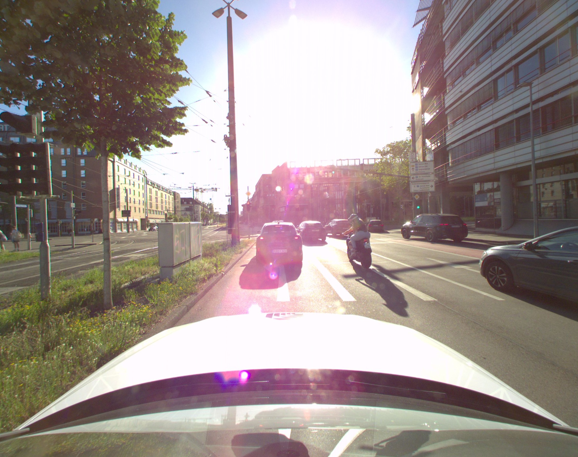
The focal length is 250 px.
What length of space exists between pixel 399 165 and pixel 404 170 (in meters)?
6.12

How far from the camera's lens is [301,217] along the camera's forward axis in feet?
256

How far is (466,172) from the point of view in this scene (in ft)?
65.3

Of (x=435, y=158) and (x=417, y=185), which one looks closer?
(x=417, y=185)

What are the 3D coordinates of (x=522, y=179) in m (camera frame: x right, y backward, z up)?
(15.29, -16.55, 3.17)

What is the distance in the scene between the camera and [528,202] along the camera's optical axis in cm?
1682

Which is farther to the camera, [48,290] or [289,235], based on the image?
[289,235]

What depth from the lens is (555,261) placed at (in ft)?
13.8

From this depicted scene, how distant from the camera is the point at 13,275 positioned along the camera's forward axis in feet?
28.1

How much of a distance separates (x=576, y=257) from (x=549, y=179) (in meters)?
15.5

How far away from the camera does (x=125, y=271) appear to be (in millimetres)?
7900

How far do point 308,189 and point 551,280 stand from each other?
7453 cm

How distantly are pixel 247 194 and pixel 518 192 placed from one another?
64.1ft

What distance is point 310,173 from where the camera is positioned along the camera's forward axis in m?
78.7

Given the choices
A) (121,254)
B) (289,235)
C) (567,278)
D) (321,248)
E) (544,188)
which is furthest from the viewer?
(544,188)

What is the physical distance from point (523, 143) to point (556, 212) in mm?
4354

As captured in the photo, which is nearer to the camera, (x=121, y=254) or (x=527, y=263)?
(x=527, y=263)

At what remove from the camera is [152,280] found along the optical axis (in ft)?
21.0

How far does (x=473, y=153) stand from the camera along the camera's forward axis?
1901 centimetres

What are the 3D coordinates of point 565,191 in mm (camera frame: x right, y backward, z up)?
(18763, -17222, 2490)

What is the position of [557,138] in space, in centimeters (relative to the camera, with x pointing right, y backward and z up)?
(1397, -1310, 465)

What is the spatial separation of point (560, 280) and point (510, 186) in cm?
1665

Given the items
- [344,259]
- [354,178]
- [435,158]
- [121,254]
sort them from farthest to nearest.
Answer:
[354,178]
[435,158]
[121,254]
[344,259]
